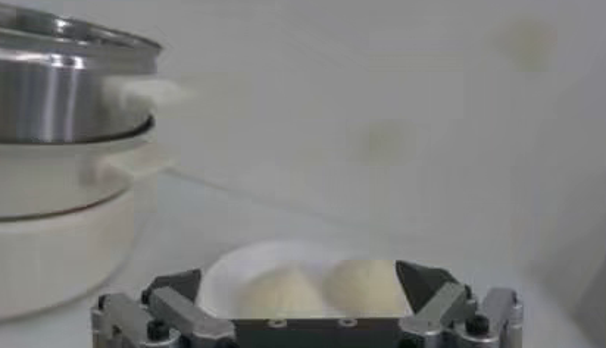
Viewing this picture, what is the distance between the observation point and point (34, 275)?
0.338 metres

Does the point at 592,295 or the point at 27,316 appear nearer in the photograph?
the point at 27,316

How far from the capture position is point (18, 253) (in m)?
0.325

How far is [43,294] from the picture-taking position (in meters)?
0.348

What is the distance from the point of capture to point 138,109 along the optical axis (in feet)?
1.261

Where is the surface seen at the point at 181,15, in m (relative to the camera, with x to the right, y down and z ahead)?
(-0.184, -0.239, 0.717)

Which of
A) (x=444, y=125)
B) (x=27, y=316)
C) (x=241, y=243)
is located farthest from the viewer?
(x=444, y=125)

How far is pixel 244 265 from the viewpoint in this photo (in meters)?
0.511

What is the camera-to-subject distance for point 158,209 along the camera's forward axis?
0.629 metres

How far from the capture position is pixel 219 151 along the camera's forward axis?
743mm

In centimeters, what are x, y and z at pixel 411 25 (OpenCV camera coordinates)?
(15.2, -21.0, 68.9)

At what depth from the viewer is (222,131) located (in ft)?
2.421

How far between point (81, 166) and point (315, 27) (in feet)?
1.478

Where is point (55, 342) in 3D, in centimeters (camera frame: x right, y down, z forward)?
(-18.6, 12.7, 35.5)

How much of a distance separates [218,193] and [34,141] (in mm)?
440

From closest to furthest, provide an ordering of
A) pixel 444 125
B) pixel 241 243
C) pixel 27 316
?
pixel 27 316
pixel 241 243
pixel 444 125

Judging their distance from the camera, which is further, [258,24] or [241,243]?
[258,24]

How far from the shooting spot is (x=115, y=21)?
727 mm

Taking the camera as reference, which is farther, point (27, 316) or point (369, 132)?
point (369, 132)

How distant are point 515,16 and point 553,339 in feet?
1.402

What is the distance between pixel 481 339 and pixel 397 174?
0.584 metres

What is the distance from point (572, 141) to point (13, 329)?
70.3 centimetres

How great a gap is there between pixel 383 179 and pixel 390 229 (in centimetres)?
7.7
